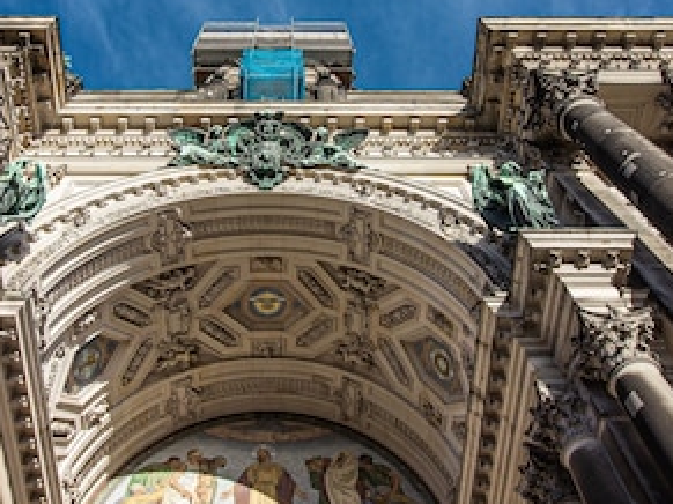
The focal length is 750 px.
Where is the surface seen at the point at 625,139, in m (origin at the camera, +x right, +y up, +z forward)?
(4.31, 1.72, 11.52)

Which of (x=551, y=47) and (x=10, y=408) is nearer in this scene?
(x=10, y=408)

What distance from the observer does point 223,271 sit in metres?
14.9

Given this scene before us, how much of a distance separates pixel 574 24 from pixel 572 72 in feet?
4.35

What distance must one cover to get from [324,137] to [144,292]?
4.70 m

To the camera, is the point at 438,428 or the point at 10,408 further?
the point at 438,428

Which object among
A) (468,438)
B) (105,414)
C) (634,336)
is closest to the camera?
(634,336)

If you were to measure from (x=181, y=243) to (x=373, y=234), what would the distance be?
3.61 meters

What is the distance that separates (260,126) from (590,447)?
9.13m

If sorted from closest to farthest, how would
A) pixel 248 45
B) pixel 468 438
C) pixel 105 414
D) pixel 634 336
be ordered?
pixel 634 336 < pixel 468 438 < pixel 105 414 < pixel 248 45

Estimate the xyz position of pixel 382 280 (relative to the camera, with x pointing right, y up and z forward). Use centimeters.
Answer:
(84, -50, 1440)

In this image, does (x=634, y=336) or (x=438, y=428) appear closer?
(x=634, y=336)

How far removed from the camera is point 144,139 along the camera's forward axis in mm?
15235

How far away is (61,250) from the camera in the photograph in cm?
1195

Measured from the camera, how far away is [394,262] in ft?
45.6

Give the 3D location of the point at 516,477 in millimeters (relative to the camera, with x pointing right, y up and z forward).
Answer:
(2367, -2942, 10682)

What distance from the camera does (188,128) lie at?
15.4m

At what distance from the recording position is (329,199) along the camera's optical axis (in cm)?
1389

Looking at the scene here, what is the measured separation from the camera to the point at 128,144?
15.2 metres

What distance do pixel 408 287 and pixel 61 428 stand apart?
21.1 ft

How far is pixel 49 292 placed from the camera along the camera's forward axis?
1185 cm

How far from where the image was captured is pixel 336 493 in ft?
49.4

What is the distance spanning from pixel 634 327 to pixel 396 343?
21.3 feet
